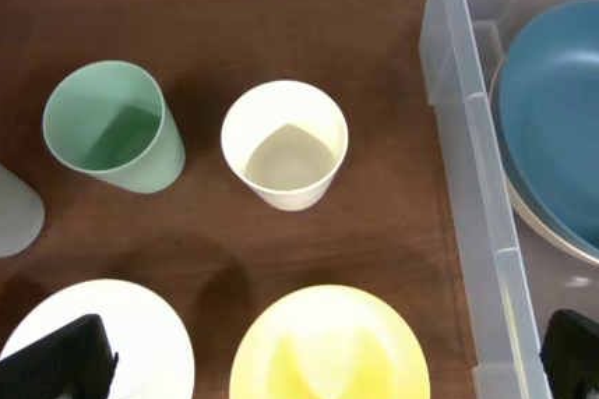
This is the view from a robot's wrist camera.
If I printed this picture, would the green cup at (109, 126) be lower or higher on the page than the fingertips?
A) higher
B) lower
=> A)
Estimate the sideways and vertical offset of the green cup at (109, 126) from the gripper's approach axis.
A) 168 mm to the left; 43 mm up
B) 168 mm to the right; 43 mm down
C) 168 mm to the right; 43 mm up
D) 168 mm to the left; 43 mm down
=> D)
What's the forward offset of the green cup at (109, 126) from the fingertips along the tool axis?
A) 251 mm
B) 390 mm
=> A)
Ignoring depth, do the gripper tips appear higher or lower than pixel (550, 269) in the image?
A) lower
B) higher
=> A)
